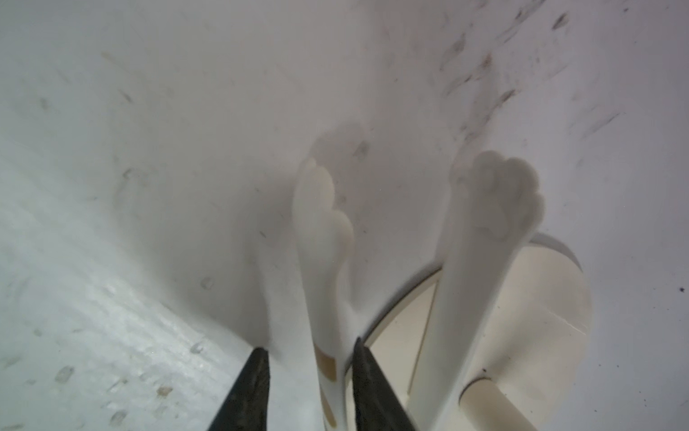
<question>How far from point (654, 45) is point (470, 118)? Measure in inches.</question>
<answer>About 3.3 in.</answer>
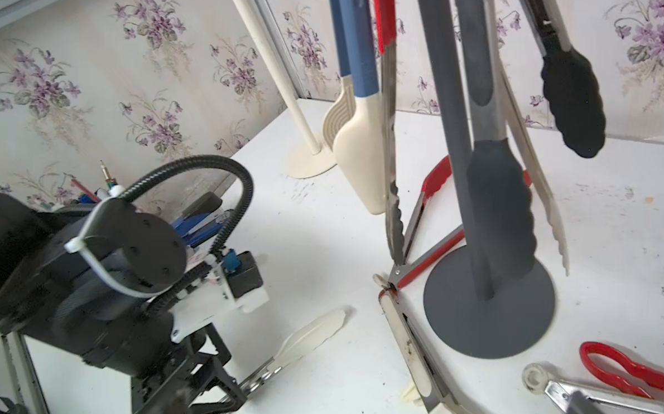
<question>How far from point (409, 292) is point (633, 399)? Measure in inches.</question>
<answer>About 9.1 in.</answer>
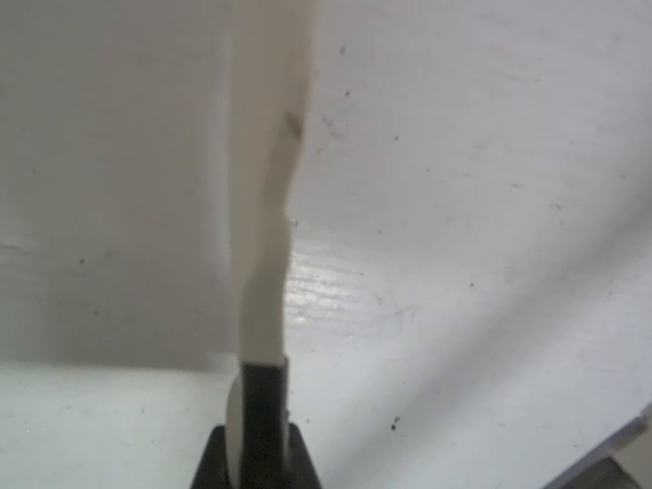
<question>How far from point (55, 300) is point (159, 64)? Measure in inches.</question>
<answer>About 2.0 in.</answer>
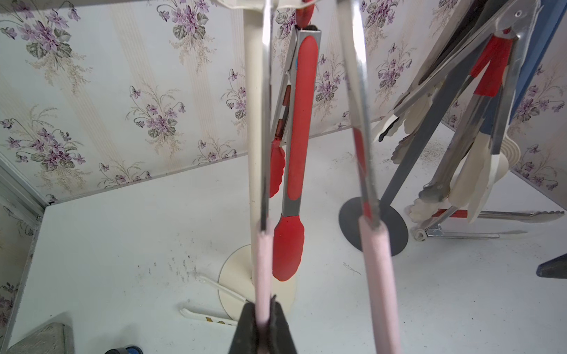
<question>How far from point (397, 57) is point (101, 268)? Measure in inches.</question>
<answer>About 34.4 in.</answer>
